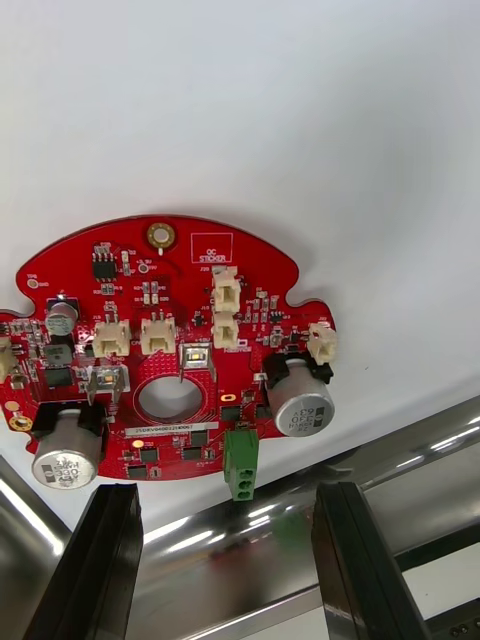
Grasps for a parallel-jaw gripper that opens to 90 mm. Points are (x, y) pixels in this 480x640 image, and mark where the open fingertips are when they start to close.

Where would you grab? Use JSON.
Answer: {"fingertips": [[187, 456], [283, 452]]}

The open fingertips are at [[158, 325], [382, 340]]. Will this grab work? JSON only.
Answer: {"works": false, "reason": "slips"}

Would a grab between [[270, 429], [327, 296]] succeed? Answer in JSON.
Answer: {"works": true}

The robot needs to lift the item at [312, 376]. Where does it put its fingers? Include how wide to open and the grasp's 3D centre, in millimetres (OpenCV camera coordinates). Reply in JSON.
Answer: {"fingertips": [[194, 372], [380, 383]], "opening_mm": 56, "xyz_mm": [18, 19, 110]}

